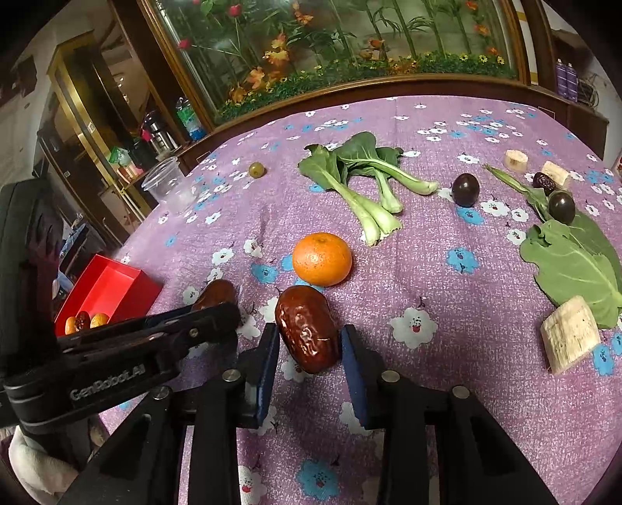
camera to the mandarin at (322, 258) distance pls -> Roughly 139 mm.
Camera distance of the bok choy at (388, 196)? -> Roughly 181 mm.
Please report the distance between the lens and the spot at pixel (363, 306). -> Roughly 139 mm.
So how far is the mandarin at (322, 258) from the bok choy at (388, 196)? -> Roughly 89 mm.
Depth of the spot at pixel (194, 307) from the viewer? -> Roughly 153 mm.
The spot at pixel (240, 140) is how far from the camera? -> Roughly 522 mm.
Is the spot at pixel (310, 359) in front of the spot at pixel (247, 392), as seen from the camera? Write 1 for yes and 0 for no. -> 0
